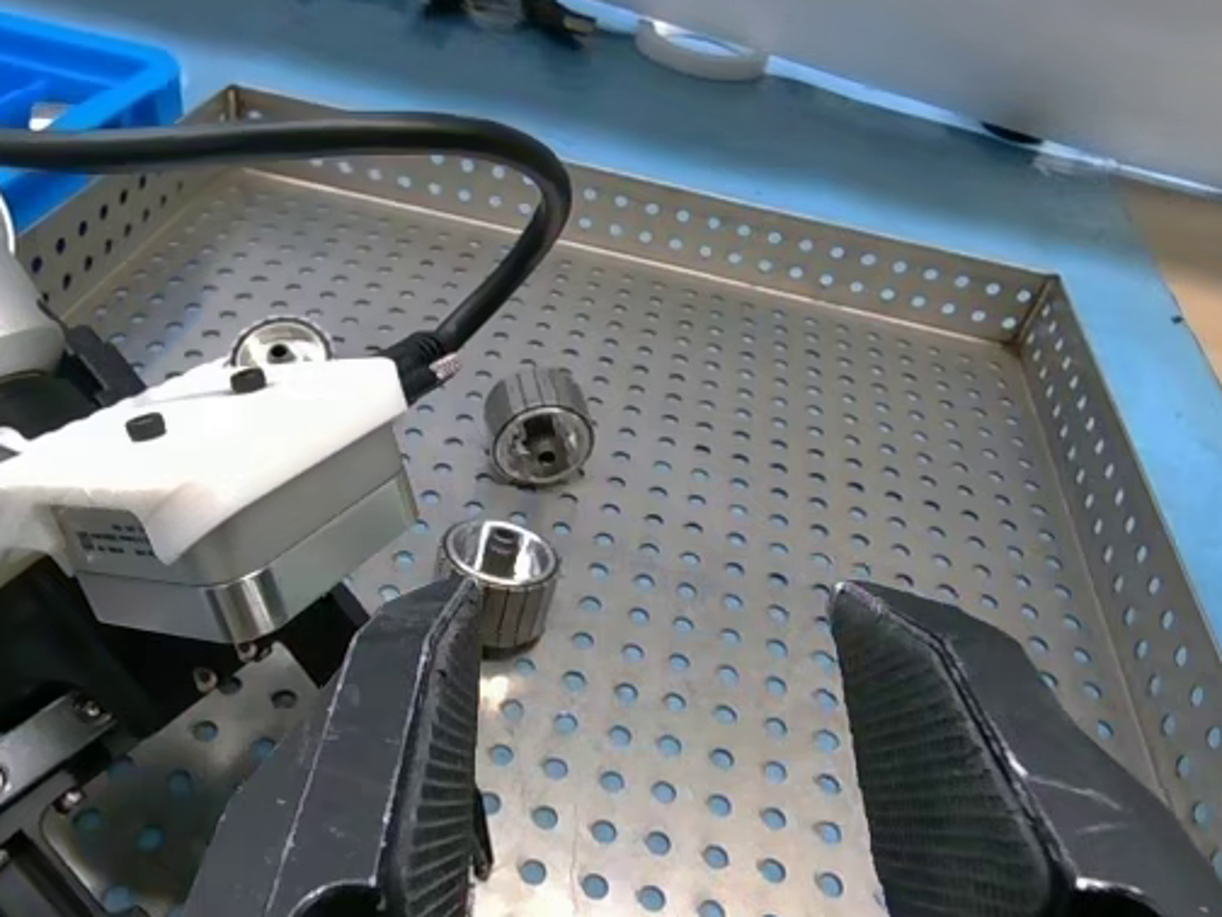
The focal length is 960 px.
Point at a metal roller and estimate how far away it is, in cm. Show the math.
Pixel: (498, 554)
Opposite edges: (470, 521), (542, 634)
Size in the image = sqrt((542 - 470)^2 + (634 - 521)^2) = 134 px
Real size: about 3.9 cm
Distance = focal length * real size / size in the image = 960 * 3.9 / 134 = 27.9 cm
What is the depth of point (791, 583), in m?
0.30
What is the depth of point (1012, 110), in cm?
64.8
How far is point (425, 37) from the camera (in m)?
0.64
